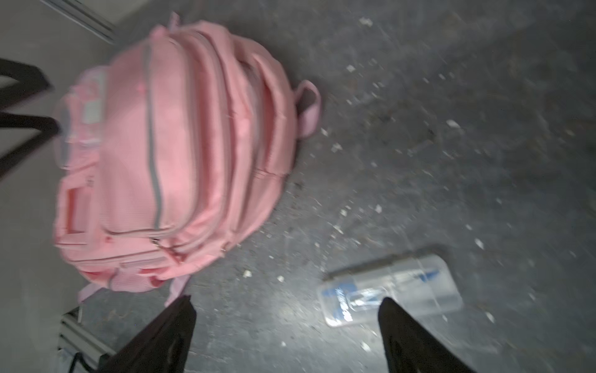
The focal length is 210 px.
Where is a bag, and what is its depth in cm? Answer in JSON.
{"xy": [180, 154], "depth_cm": 20.5}
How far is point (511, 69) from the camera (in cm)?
18.6
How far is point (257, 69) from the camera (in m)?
0.229
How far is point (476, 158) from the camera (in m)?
0.191
